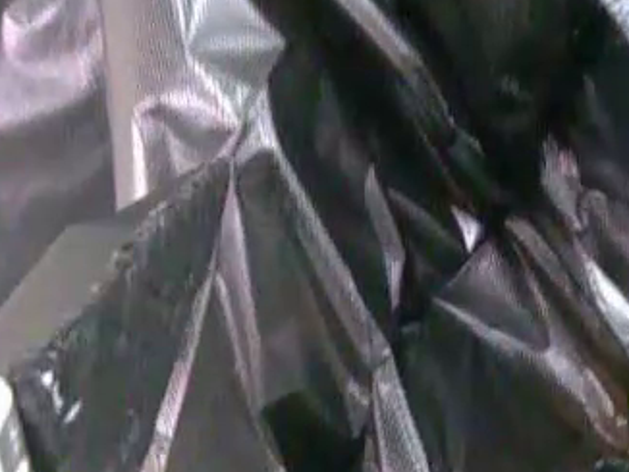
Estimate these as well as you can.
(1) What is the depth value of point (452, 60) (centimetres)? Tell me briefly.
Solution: From where the picture was taken, point (452, 60) is about 11.7 centimeters away.
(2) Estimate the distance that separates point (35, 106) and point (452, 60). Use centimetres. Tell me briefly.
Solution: Going straight from point (35, 106) to point (452, 60) covers 14.4 centimeters.
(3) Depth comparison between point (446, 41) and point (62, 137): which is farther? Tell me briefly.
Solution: Ranking point (446, 41) and point (62, 137) by depth, the farther comes out as point (62, 137).
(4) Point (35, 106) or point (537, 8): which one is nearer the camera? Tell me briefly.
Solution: Looking at point (35, 106) and point (537, 8), what sits nearer the lens is point (537, 8).
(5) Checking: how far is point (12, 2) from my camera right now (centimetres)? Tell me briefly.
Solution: Point (12, 2) appears at a camera distance of 20.6 centimeters.
